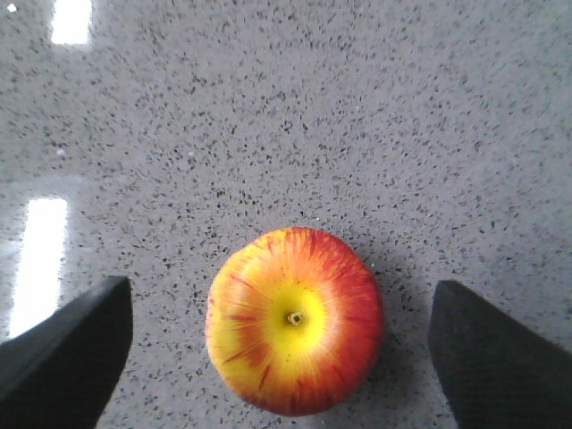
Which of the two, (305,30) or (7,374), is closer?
(7,374)

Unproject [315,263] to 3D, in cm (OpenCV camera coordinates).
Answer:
(1.2, 2.3, 16.5)

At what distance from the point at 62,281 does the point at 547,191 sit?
259 millimetres

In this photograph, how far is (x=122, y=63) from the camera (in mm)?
262

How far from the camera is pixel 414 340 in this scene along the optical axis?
217mm

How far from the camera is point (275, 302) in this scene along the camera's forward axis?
0.533ft

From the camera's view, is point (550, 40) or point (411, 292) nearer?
point (411, 292)

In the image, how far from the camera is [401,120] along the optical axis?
251 millimetres

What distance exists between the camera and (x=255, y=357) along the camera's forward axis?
0.16 m

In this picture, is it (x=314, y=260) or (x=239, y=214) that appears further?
(x=239, y=214)

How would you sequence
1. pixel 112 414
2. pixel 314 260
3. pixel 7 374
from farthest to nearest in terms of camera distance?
pixel 112 414 > pixel 314 260 > pixel 7 374

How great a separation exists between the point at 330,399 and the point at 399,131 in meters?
0.15

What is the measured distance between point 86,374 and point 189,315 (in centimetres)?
13.3

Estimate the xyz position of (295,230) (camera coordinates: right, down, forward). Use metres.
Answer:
(0.004, 0.012, 0.175)

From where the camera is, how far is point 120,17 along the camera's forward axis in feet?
0.89

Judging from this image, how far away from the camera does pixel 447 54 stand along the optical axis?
26.2 cm

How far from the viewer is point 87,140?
24.8 centimetres

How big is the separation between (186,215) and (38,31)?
0.15 meters

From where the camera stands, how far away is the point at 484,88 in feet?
0.84

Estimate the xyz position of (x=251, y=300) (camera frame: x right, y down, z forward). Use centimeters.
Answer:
(-1.2, 3.6, 16.1)

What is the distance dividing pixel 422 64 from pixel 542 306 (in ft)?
0.48

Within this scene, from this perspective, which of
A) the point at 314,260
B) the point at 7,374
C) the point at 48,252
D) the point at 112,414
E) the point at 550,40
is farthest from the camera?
the point at 550,40

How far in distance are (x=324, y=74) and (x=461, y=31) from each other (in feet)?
0.29
